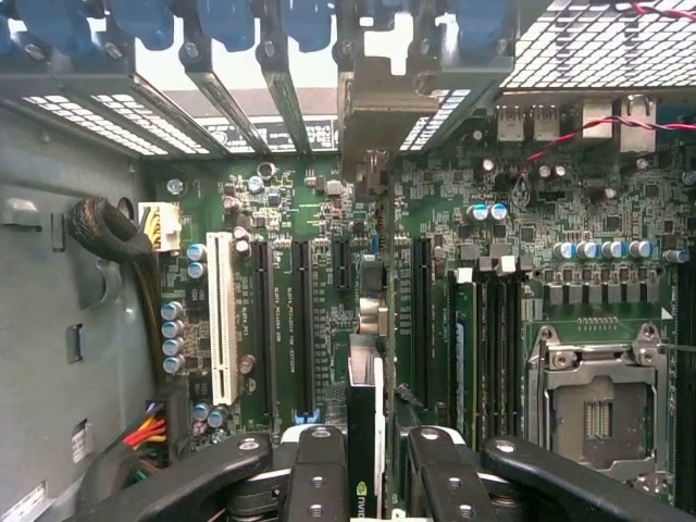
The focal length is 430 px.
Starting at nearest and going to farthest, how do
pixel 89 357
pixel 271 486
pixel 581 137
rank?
pixel 271 486
pixel 89 357
pixel 581 137

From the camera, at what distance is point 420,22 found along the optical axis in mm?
109

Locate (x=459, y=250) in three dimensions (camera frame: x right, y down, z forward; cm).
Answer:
(5.8, -0.8, 22.3)

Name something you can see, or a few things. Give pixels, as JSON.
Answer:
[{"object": "gpu", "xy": [369, 327]}]

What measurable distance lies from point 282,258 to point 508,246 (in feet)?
0.39

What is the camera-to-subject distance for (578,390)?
226 millimetres

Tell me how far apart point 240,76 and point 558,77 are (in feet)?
0.43

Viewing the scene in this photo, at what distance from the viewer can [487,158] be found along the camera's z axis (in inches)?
8.73

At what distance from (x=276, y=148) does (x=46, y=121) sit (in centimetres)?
9.3

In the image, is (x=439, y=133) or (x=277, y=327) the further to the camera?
(x=277, y=327)

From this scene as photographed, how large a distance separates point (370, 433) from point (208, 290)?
13.2cm

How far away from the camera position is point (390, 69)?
11.2 cm

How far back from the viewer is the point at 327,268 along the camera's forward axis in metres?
0.22

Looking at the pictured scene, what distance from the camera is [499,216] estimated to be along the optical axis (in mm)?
215

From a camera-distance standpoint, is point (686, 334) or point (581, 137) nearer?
point (581, 137)

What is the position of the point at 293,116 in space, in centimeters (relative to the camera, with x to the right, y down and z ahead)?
(-2.0, -5.5, 15.7)

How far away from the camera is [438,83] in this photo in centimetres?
12.2

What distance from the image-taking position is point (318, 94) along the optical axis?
135 mm
